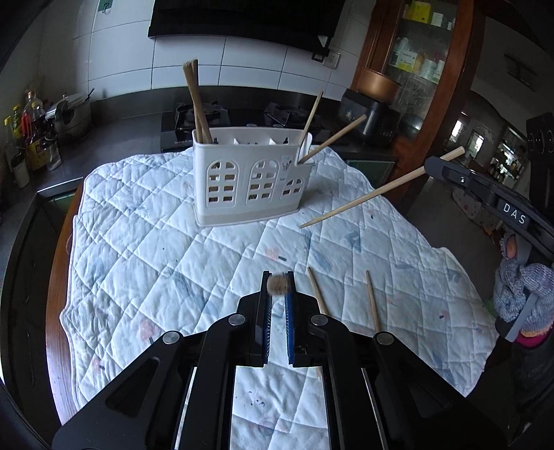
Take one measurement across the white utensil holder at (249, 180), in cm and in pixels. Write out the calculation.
Actual size ~ 15.6 cm
Edge pixels: (251, 128), (254, 221)
Size in the image = sqrt((254 - 251)**2 + (221 - 128)**2) = 93 px
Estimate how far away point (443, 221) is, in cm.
233.8
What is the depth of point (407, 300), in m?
0.305
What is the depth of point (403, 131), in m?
1.004
